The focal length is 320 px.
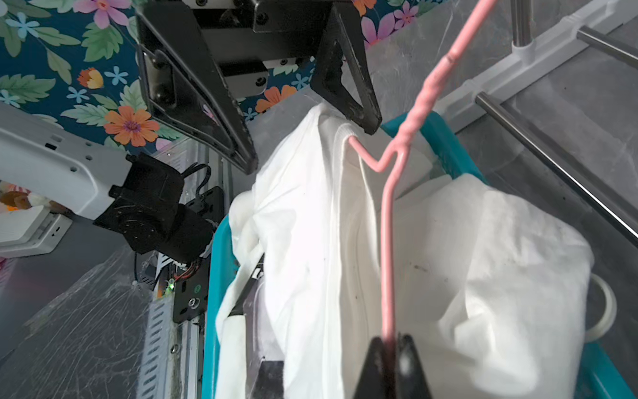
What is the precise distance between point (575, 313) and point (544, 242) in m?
0.047

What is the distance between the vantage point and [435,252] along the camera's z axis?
0.703 feet

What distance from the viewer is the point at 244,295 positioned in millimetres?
282

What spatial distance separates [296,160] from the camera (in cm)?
21.1

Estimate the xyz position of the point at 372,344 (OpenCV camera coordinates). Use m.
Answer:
(0.016, 0.038, 0.094)

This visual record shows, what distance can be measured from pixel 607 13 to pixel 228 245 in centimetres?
54.1

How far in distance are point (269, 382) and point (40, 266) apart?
716 millimetres

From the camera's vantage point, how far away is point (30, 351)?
24.06 inches

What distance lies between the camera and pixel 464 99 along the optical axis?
0.383 m

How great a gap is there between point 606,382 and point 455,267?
0.305 ft

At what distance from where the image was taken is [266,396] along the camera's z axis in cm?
22.1

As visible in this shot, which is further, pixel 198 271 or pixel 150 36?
pixel 198 271

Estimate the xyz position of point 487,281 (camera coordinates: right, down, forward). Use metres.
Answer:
(0.105, 0.047, 0.188)

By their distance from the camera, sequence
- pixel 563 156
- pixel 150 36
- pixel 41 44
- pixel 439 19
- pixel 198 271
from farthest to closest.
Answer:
pixel 41 44
pixel 439 19
pixel 198 271
pixel 563 156
pixel 150 36

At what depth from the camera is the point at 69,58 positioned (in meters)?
0.651

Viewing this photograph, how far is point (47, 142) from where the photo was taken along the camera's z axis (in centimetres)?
38.4

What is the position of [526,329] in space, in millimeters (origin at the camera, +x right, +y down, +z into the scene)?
(110, 64, 159)

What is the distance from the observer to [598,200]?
27.6 centimetres

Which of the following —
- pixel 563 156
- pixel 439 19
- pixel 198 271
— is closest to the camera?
pixel 563 156

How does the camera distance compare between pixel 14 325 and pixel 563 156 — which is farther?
pixel 14 325

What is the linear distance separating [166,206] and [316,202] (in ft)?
1.037

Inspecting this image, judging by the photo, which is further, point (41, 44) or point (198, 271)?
point (41, 44)

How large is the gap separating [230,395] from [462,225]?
0.190 metres
